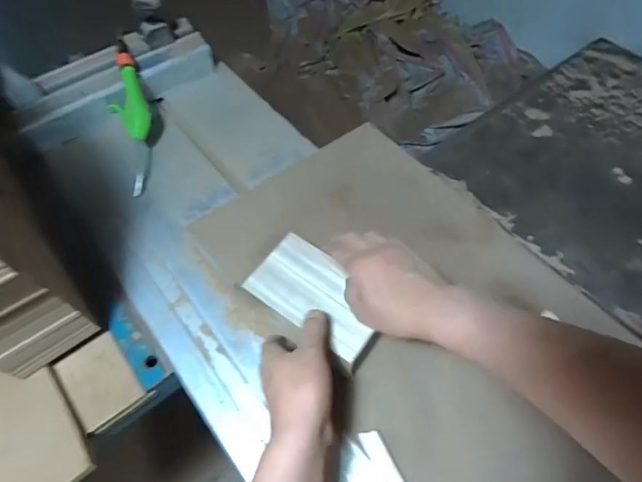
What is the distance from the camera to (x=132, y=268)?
0.616 m

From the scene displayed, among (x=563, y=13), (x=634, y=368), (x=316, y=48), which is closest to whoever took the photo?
(x=634, y=368)

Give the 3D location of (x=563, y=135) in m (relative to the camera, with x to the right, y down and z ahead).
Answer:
(0.427, -0.186, 0.766)

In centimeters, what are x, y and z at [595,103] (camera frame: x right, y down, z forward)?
(50.6, -25.3, 80.4)

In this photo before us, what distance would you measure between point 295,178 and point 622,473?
1.833 ft

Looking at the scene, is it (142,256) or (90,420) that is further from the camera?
(142,256)

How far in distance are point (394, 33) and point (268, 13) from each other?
0.646m

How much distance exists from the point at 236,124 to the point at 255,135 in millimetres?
47

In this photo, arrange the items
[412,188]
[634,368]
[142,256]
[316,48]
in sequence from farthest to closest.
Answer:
[316,48] → [412,188] → [142,256] → [634,368]

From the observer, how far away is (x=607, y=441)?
280mm

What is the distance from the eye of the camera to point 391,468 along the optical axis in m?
0.473

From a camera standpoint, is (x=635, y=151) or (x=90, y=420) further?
(x=635, y=151)

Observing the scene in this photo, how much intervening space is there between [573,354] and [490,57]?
6.462ft

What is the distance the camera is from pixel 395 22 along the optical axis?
2.047 metres

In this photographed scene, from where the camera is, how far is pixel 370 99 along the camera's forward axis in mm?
1829

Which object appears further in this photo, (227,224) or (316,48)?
(316,48)

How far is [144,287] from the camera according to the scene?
1.972 ft

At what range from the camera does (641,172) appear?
709 millimetres

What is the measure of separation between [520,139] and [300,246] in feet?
1.482

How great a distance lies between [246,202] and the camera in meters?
0.693

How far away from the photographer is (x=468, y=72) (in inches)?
69.90

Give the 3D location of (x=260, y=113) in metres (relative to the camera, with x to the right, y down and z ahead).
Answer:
(-0.109, -0.232, 0.792)

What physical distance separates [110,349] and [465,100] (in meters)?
1.586
